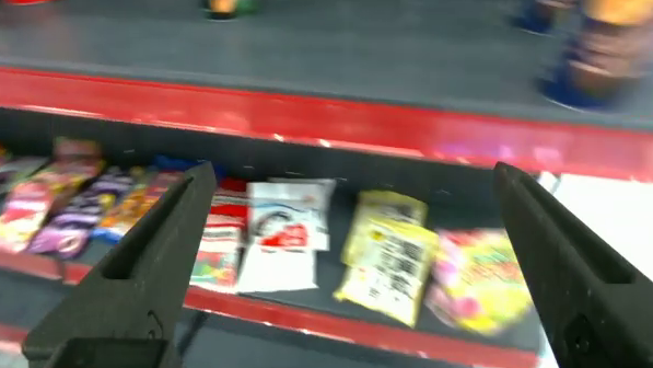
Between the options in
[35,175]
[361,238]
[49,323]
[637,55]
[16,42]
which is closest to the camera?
[49,323]

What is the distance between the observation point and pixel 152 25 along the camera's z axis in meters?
0.447

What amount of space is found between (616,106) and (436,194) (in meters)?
0.498

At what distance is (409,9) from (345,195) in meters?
0.407

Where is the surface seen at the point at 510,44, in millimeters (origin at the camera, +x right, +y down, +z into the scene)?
(194, -147, 381)

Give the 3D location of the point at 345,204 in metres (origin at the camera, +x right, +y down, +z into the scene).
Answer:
(0.041, 0.045, 0.766)

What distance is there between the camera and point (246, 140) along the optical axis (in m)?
0.780

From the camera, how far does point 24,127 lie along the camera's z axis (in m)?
0.900

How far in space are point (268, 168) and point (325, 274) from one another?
0.945 feet

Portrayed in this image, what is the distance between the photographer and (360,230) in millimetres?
708

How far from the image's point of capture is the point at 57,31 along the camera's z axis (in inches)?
17.41

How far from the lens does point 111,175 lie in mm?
849

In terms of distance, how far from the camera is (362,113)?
303 millimetres

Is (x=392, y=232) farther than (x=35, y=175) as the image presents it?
No

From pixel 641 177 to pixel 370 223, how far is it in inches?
18.43

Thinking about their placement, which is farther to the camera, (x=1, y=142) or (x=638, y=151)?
(x=1, y=142)

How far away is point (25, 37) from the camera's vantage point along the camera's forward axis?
0.428m

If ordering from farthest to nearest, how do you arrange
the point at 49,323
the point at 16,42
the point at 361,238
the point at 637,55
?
the point at 361,238 > the point at 16,42 > the point at 637,55 > the point at 49,323

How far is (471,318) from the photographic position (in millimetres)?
563

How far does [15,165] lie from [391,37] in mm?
987

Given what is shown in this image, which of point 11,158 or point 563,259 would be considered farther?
point 11,158

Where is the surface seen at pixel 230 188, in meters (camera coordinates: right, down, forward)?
(-0.213, 0.012, 0.804)

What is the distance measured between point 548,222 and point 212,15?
453mm
